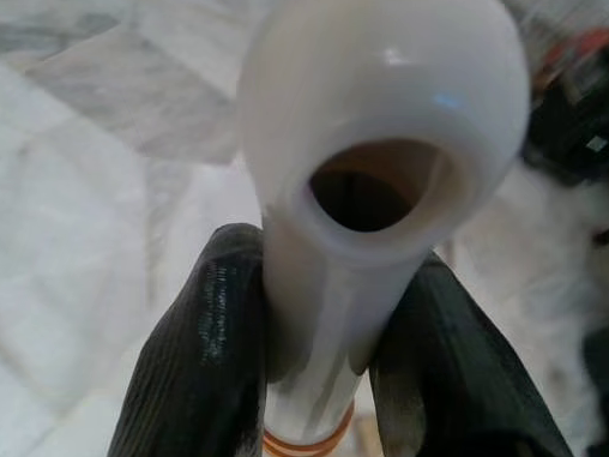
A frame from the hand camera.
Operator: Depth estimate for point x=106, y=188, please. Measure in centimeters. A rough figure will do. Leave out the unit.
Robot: 90
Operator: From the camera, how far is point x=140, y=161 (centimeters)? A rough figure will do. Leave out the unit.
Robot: 97
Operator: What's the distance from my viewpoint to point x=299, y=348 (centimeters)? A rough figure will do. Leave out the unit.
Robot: 8
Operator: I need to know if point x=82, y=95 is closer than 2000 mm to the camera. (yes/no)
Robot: yes
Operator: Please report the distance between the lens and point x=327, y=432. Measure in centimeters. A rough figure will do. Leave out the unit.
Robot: 11
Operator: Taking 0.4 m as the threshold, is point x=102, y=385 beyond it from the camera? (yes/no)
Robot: yes
